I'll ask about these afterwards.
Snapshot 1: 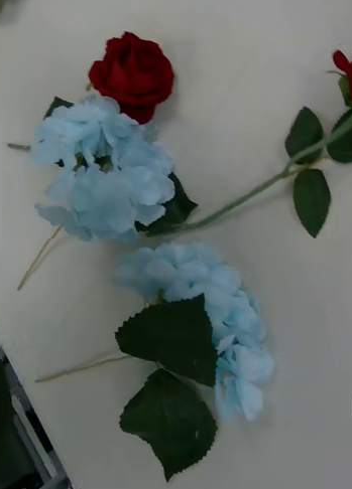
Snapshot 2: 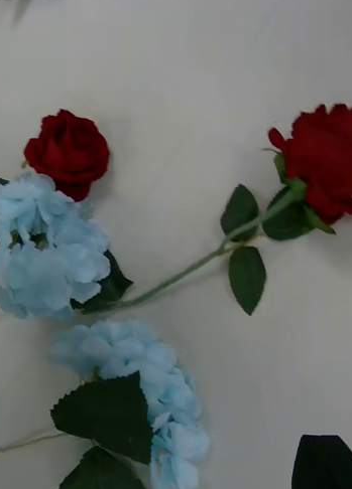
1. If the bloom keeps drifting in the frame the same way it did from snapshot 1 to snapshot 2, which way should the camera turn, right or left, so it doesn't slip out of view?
left
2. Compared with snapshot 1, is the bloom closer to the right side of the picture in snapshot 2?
no
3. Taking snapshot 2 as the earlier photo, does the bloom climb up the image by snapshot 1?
yes
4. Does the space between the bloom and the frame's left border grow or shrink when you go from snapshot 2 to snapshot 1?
grow
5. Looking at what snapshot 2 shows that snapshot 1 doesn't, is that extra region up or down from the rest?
up
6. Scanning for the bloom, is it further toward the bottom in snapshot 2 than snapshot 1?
yes
